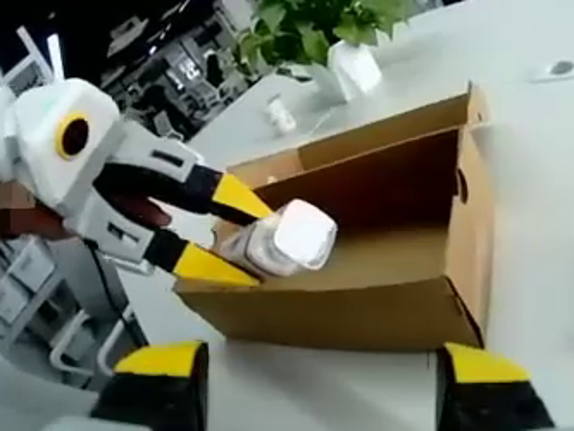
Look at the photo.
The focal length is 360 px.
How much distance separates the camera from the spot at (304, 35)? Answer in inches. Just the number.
23.3

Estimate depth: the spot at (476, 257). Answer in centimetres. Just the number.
21.9

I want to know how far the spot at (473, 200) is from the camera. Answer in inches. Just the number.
9.2

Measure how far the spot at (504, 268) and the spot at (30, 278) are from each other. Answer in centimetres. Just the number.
233.7

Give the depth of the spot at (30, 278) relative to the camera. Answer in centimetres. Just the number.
178.0

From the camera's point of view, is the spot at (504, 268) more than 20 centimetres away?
Yes.

